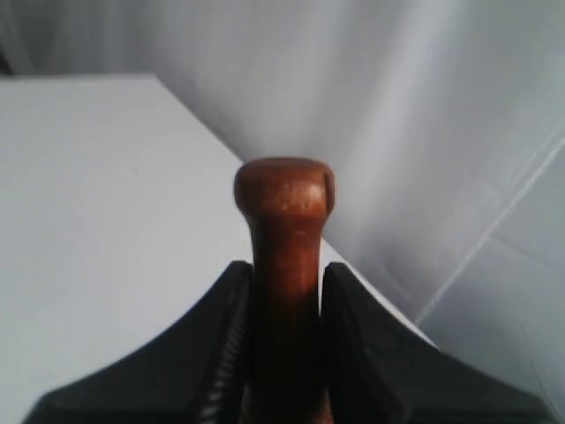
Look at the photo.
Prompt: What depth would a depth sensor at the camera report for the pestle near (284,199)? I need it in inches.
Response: 4.0 inches

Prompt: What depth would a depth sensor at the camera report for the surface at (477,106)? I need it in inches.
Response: 22.8 inches

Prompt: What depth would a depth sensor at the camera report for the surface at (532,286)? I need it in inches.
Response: 23.6 inches

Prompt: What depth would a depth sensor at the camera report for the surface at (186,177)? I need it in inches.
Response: 29.5 inches

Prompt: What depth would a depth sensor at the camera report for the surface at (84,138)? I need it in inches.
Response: 29.6 inches

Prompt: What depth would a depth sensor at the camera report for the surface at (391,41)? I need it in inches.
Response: 24.6 inches

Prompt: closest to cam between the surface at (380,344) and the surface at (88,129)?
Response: The surface at (380,344)

